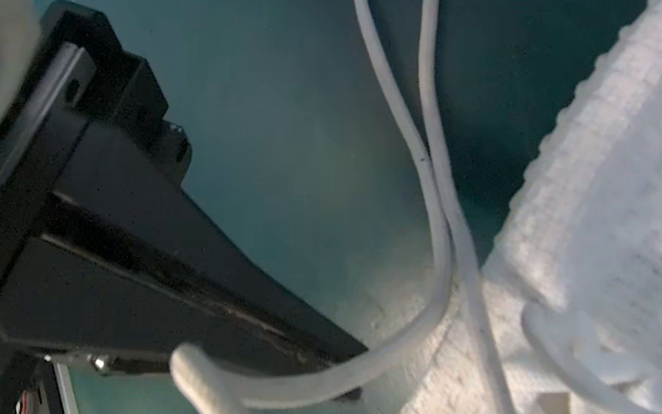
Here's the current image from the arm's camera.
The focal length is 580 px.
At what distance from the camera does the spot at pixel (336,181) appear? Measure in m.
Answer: I'd say 0.23 metres.
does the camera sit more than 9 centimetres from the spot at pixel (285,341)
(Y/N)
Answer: Y
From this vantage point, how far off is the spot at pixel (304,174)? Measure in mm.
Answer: About 242 millimetres from the camera.
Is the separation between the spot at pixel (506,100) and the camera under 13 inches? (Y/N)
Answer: Y
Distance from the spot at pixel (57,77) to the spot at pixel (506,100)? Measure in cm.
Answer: It comes to 13 centimetres.
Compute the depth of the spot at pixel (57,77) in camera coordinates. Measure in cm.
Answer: 13 centimetres or so.
